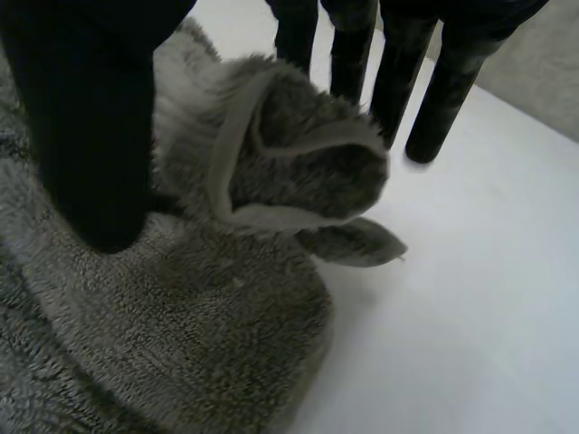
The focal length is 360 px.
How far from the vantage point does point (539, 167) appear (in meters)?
0.483

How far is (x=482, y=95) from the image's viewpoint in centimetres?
60.9

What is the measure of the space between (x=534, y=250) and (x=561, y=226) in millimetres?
67

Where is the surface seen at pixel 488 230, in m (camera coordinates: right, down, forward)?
(0.227, 0.018, 0.399)

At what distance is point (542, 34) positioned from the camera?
0.559 metres

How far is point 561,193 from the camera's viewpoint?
461mm

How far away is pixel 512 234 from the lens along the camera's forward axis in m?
0.402

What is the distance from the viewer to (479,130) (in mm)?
508

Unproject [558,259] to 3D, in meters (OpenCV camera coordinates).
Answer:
(0.303, 0.050, 0.393)

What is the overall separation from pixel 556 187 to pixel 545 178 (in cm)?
1.8

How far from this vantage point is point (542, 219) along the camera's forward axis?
1.394 ft

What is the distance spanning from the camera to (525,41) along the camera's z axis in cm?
57.7

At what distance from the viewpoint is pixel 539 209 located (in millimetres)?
433

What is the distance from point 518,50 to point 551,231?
348 millimetres

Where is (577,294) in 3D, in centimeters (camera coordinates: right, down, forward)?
(30.5, 8.4, 37.0)
